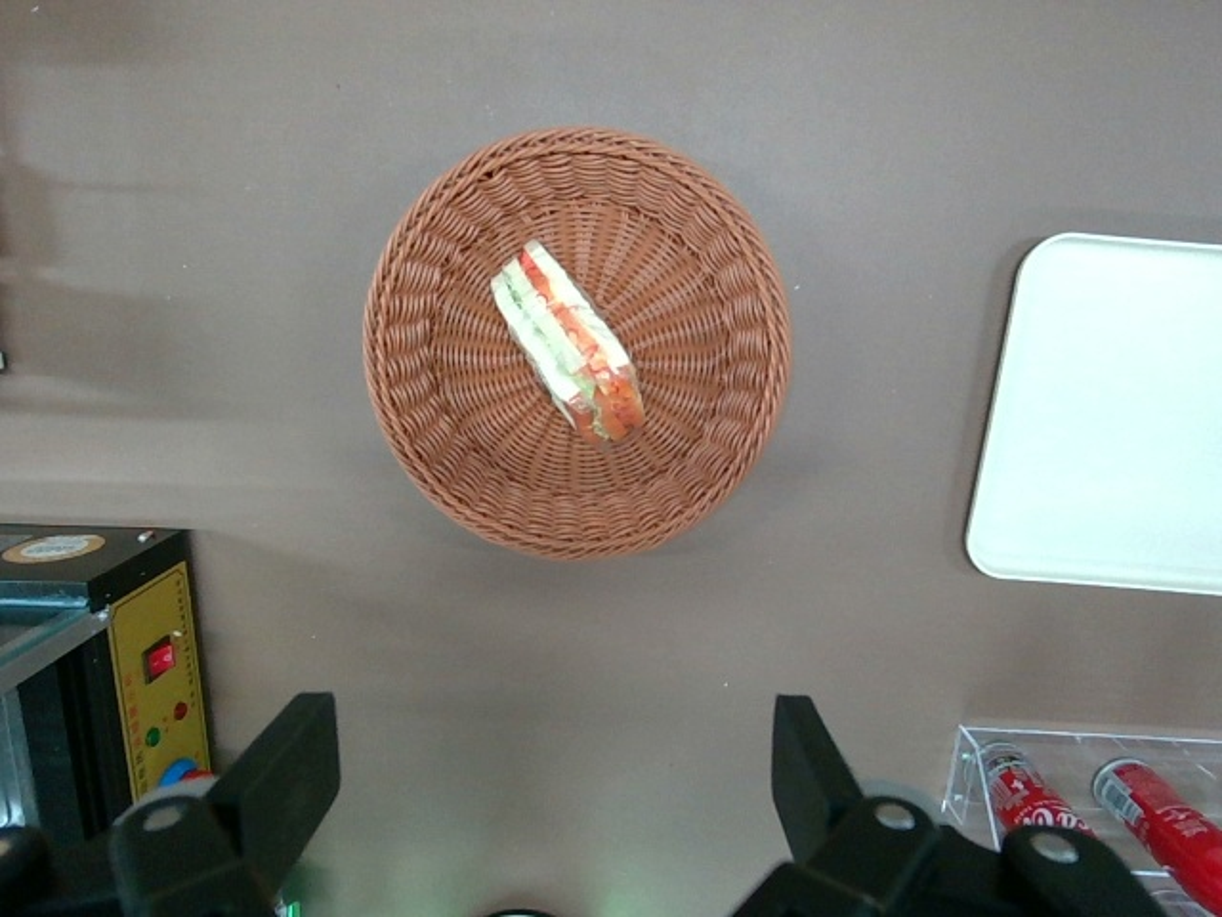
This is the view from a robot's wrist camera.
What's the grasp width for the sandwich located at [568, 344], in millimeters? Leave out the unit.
51
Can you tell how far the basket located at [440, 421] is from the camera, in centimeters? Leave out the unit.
55.4
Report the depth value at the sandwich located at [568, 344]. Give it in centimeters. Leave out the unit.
45.0
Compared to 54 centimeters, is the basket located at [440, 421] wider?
No
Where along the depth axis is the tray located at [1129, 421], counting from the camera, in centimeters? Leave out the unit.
56.5
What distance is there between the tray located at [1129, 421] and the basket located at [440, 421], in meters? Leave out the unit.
0.526
